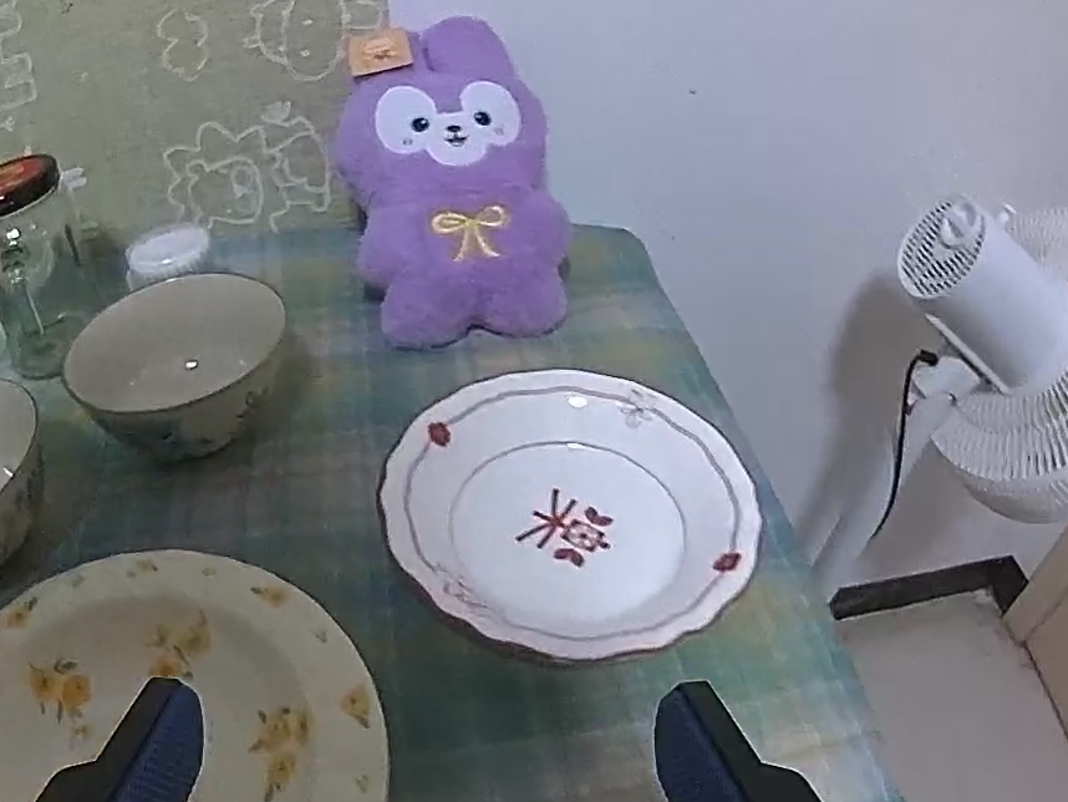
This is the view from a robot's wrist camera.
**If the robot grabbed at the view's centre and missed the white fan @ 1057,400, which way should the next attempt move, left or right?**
right

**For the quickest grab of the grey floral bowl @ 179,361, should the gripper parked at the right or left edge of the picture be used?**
left

